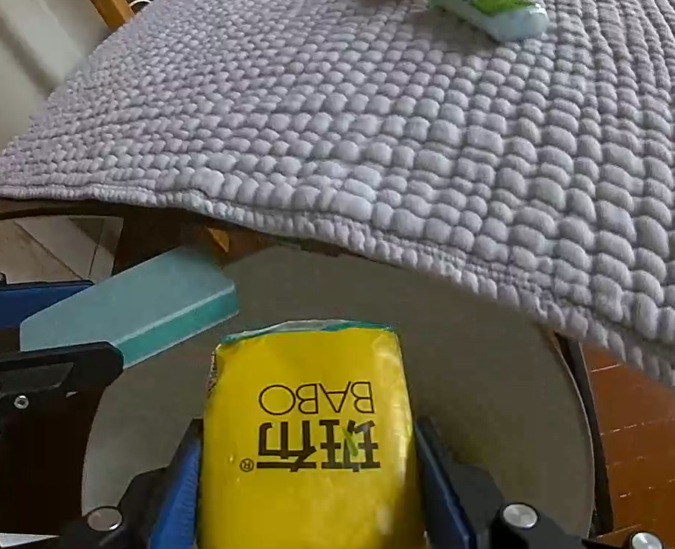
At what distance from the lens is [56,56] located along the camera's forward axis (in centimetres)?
128.6

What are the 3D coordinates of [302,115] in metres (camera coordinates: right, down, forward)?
(-0.015, -0.074, 0.200)

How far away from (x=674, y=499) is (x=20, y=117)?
2145 millimetres

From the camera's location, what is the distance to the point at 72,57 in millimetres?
1363

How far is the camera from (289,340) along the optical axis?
123mm

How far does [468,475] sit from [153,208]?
17.5 cm

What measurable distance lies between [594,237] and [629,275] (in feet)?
0.057

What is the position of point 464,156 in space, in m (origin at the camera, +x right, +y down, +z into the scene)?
(0.047, -0.044, 0.160)

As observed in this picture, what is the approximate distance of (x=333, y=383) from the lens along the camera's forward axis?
4.49 inches

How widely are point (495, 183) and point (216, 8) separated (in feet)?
1.013

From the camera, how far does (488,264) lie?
0.440 ft

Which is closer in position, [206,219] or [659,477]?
[206,219]

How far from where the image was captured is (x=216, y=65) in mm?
258

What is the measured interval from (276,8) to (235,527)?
0.321 meters

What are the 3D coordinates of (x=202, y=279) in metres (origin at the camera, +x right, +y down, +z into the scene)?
(-0.055, 0.002, 0.178)

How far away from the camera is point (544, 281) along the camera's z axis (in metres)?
0.125

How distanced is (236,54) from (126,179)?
0.110m

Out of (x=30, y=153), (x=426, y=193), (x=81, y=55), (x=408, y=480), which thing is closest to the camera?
(x=408, y=480)

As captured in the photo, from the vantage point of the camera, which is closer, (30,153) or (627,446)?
(30,153)

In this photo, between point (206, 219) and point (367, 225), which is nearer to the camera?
point (367, 225)

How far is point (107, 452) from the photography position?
9.56 inches

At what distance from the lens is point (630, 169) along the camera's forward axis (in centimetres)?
13.8

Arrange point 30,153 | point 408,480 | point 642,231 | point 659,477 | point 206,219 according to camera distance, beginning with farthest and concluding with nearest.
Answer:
1. point 659,477
2. point 30,153
3. point 206,219
4. point 642,231
5. point 408,480
